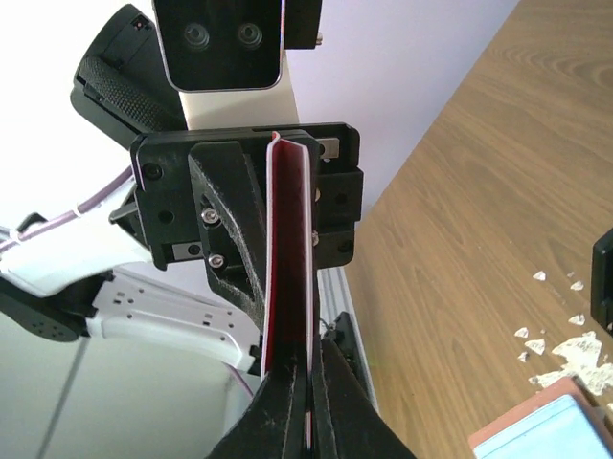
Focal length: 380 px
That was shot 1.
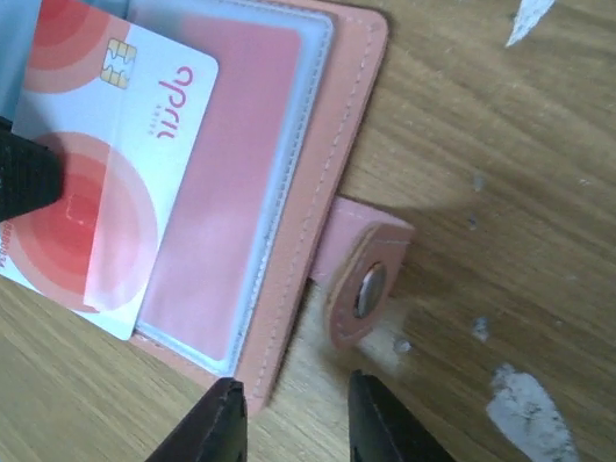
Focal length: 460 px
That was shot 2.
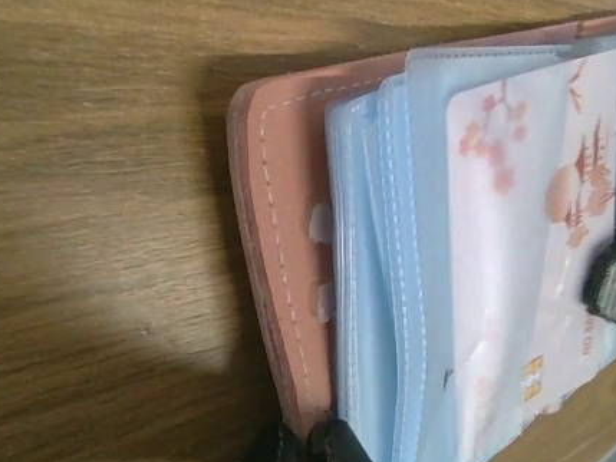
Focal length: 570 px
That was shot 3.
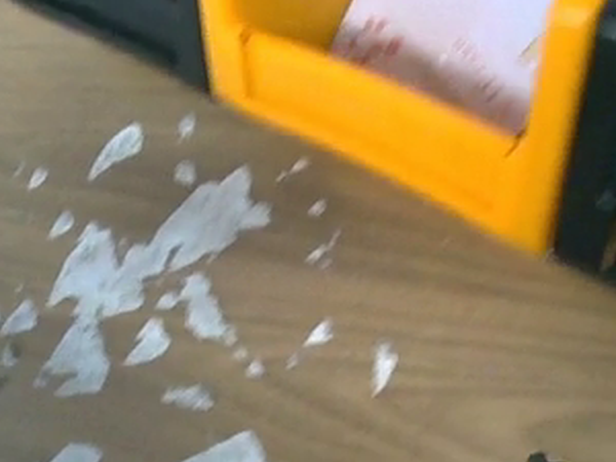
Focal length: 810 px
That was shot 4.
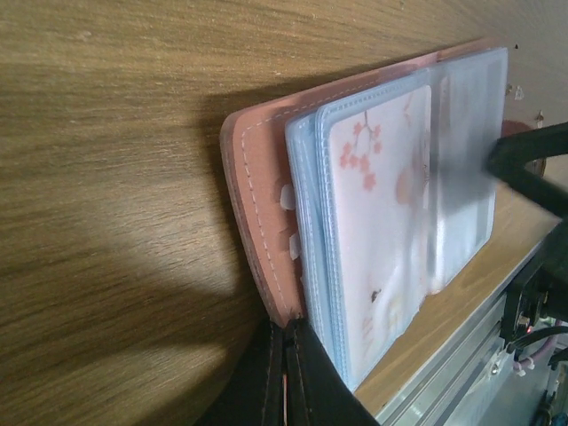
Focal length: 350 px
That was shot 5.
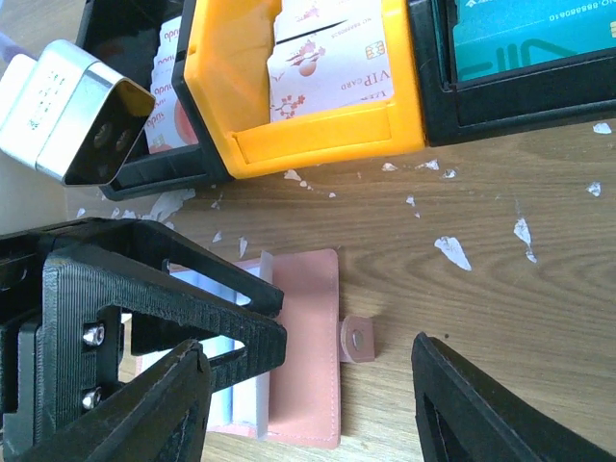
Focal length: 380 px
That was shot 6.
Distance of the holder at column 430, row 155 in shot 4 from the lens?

21.3 cm

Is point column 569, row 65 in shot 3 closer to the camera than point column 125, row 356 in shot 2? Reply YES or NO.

YES

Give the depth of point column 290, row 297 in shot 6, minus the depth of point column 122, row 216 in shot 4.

-7.3 cm

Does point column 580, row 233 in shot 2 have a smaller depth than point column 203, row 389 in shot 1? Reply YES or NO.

YES

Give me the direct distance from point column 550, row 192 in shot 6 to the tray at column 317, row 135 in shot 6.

12.1 cm

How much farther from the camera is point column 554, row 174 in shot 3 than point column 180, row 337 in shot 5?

4.2 cm

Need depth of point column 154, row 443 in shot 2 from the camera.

14.0 cm

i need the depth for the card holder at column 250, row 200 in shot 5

7.6 cm

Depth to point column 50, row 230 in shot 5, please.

5.6 cm

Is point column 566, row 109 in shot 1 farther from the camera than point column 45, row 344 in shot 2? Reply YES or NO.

YES

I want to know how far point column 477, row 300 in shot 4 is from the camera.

23.2 cm

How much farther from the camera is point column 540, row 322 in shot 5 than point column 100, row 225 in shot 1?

5.7 cm

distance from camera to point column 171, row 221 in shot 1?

16.5 cm

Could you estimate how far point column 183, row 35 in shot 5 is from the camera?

6.5 cm

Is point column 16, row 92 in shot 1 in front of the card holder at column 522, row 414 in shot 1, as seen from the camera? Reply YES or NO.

NO

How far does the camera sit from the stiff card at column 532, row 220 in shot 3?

11.8 cm

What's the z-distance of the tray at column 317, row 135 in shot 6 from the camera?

20.6 cm

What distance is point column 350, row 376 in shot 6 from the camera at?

20.5 cm

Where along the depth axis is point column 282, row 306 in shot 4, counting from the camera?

26.2 cm

